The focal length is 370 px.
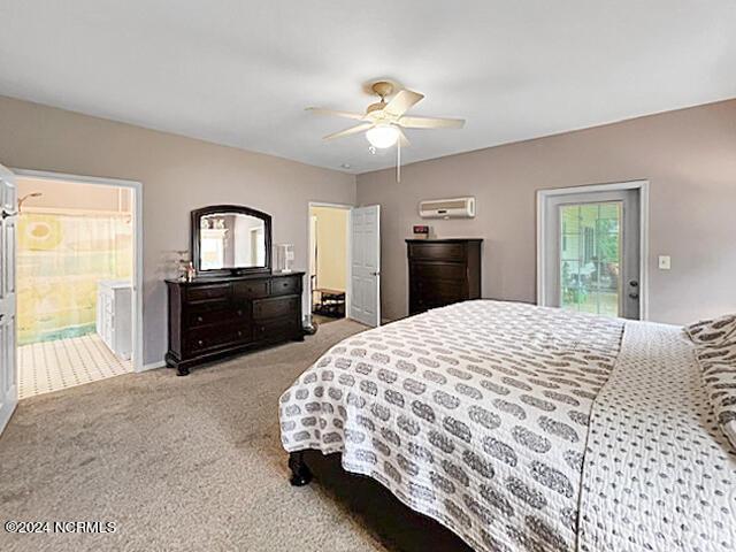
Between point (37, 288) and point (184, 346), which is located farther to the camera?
point (37, 288)

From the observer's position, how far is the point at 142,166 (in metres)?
3.83

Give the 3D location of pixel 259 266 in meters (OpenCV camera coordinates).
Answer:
(-1.44, -0.13, 4.91)

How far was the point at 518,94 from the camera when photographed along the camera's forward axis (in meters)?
3.01

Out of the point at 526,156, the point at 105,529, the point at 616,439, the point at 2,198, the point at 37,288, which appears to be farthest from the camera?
the point at 37,288

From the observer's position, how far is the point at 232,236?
466 centimetres

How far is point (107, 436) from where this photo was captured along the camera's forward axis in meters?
2.59

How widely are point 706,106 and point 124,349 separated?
20.6 feet

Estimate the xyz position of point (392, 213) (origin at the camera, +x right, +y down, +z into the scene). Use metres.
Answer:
(0.39, -0.98, 5.82)

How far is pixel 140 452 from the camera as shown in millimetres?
2381

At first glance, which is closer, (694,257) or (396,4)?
(396,4)

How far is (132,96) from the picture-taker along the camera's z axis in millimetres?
3031

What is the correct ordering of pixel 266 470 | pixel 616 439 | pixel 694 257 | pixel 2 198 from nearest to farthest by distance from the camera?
pixel 616 439 → pixel 266 470 → pixel 2 198 → pixel 694 257

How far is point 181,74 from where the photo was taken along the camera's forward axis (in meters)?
2.65

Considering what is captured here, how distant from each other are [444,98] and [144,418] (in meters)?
3.50

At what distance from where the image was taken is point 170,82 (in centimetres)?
278

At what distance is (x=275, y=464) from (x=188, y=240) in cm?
293

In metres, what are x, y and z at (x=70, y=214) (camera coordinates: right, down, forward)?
(-4.37, -0.90, 5.46)

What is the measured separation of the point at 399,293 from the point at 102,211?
4.80 meters

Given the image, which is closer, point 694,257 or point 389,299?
point 694,257

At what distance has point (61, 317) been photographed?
17.7 feet

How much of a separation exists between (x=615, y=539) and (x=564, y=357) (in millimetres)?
995

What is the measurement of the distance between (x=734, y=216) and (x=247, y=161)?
501 centimetres
